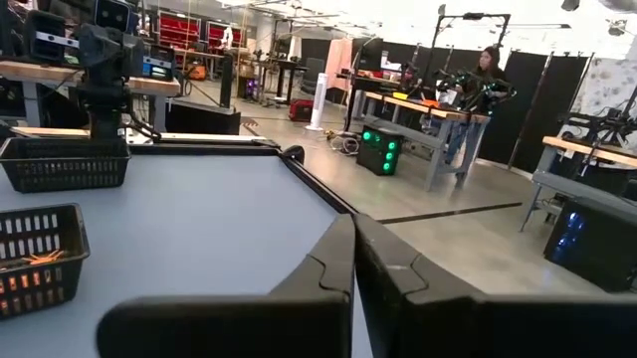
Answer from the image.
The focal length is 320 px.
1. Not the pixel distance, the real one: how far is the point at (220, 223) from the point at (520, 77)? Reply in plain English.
Roughly 5.10 metres in a straight line.
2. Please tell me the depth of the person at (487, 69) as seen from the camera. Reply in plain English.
Roughly 3.57 metres.
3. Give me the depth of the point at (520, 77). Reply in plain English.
Its depth is about 4.39 metres.
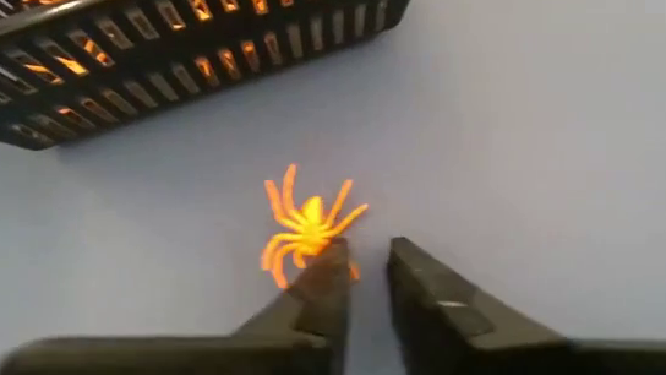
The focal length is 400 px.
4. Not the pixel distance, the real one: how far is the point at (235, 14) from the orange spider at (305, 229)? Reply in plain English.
Roughly 0.06 metres in a straight line.
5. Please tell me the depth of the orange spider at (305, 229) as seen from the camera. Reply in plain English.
Roughly 0.11 metres.
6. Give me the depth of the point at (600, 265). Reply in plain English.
Its depth is about 0.10 metres.
